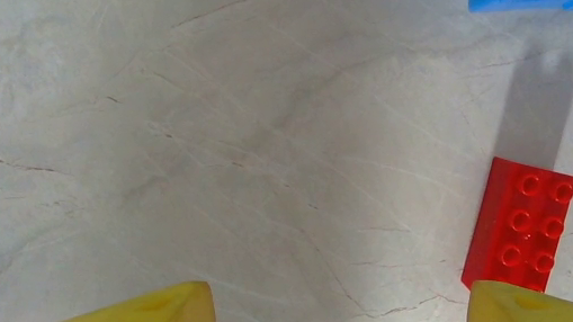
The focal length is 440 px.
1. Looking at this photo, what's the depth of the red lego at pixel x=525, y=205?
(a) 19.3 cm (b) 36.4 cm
(a)
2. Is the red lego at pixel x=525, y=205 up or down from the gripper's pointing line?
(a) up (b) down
(b)
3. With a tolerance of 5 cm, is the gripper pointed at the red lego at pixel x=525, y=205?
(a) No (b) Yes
(a)
